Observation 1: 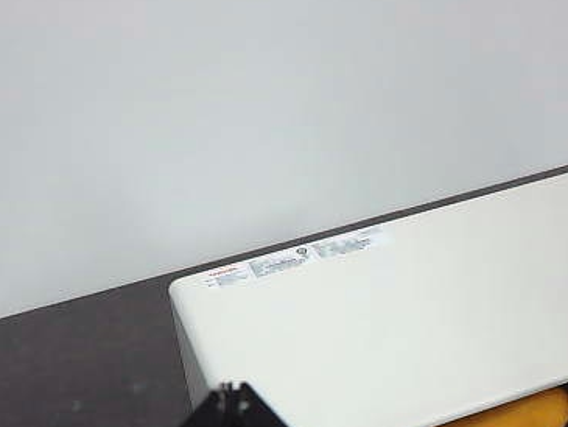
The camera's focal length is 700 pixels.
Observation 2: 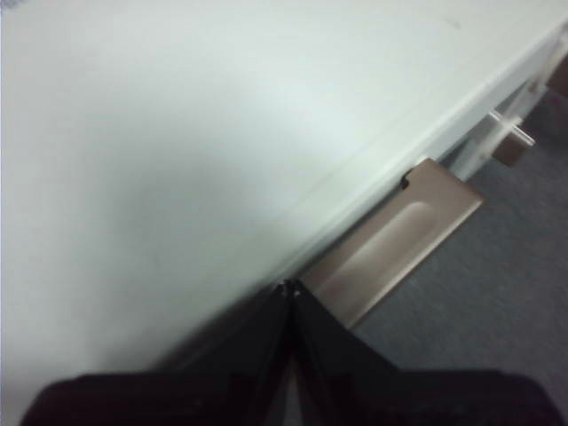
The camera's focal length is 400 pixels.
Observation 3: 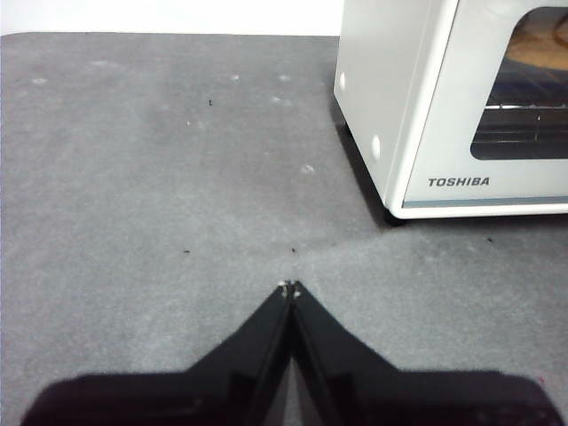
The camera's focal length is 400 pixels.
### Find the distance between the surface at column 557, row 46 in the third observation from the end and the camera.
Roughly 95.4 centimetres.

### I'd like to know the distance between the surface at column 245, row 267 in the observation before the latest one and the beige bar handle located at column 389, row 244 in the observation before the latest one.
4.7 centimetres

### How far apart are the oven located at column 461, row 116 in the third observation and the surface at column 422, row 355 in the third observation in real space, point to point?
About 13.3 centimetres.

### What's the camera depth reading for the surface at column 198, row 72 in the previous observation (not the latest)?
I'd estimate 15.6 centimetres.

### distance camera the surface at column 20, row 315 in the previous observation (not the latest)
It's 12.9 centimetres away.

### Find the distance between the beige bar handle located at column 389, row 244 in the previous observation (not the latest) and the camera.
Close to 13.1 centimetres.

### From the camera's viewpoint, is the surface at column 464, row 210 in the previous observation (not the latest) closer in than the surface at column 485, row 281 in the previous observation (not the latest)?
yep

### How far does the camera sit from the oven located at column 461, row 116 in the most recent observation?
It's about 22.4 centimetres away.

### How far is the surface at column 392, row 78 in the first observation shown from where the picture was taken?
Somewhere near 89.3 centimetres.

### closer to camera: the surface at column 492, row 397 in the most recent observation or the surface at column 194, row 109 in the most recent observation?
It's the surface at column 492, row 397 in the most recent observation.

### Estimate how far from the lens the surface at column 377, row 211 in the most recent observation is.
Around 31.6 centimetres.

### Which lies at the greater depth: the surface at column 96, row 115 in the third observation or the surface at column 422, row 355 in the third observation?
I think the surface at column 96, row 115 in the third observation.

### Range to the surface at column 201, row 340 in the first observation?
The surface at column 201, row 340 in the first observation sits about 46.4 centimetres away.

